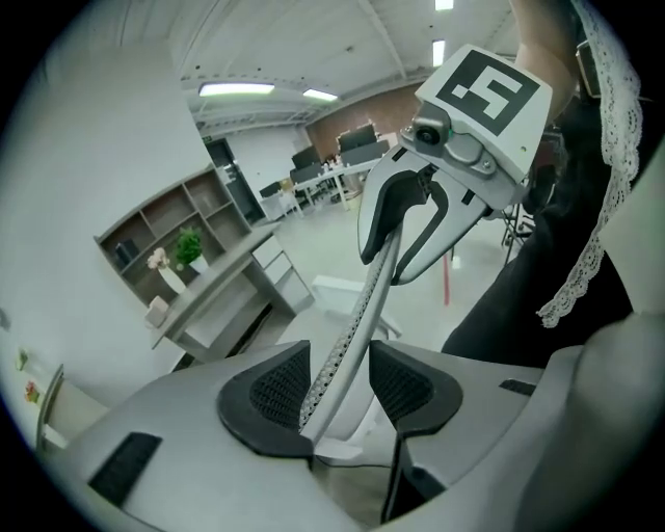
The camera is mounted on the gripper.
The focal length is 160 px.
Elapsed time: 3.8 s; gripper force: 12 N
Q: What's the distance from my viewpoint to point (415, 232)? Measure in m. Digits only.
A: 1.61
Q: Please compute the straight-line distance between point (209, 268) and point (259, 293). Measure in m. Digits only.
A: 0.46
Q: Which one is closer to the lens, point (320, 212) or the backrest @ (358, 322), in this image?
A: backrest @ (358, 322)
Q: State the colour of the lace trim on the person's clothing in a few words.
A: White or off-white
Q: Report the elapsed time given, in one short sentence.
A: The elapsed time is 3.8 s.
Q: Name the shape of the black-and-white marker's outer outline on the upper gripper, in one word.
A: Square
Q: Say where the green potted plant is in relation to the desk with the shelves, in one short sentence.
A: The green potted plant is on the desk, in front of the shelves.
